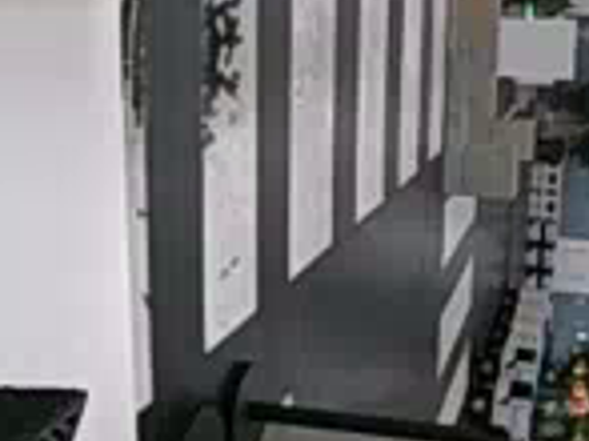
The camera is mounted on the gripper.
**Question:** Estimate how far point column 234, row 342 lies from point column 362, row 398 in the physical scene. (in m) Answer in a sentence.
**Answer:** The distance is about 1.98 m.

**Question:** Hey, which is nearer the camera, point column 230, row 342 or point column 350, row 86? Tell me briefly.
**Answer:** Going with point column 230, row 342.

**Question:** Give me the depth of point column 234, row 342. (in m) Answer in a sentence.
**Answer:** Its depth is about 2.87 m.

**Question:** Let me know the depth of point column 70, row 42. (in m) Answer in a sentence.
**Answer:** It's roughly 0.53 m from the lens.

